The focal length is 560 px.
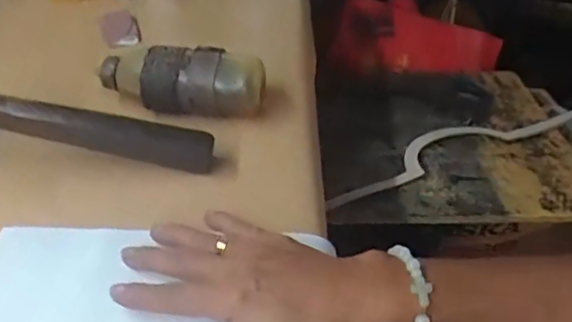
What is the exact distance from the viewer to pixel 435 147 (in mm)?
645

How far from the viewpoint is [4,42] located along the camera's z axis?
0.494m

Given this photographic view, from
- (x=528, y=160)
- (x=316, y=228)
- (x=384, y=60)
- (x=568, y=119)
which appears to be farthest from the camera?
(x=384, y=60)

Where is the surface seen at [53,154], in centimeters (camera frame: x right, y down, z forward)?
(-16.6, -0.4, 39.6)

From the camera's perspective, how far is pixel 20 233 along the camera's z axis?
37.3cm

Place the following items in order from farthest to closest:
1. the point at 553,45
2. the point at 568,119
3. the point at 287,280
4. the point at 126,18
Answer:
the point at 553,45, the point at 568,119, the point at 126,18, the point at 287,280

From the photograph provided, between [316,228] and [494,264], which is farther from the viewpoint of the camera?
[316,228]

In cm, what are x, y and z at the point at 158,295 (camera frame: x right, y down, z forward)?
(-7.4, 7.8, 32.6)

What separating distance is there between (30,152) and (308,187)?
19.9 centimetres

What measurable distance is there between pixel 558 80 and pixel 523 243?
2.762ft

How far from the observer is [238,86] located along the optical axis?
16.61 inches

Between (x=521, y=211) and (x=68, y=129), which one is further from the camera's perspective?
(x=521, y=211)

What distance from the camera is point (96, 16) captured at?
1.782 feet

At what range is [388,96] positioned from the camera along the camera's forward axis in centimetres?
69.7

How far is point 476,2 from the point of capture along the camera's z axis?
1.035 metres

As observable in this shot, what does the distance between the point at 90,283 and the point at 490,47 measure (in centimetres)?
68.1

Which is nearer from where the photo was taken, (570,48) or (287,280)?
(287,280)

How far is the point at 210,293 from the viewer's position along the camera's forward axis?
12.57 inches

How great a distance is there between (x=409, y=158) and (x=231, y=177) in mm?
281

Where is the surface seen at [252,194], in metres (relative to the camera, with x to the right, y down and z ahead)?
(-0.024, 0.024, 0.403)

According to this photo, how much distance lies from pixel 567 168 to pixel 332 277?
17.58 inches

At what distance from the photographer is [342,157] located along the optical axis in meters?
0.608

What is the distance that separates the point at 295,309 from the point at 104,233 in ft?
0.473
